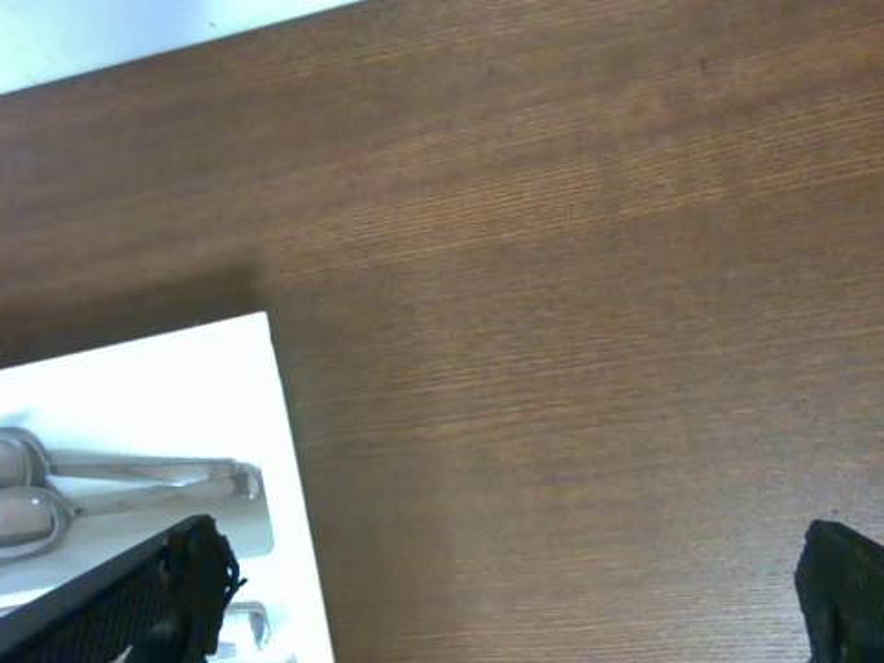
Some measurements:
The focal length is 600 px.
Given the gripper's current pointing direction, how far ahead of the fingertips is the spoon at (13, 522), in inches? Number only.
7.1
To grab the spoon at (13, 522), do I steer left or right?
left
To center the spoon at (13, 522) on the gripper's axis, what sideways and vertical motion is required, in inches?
10.9 to the left / 6.4 down
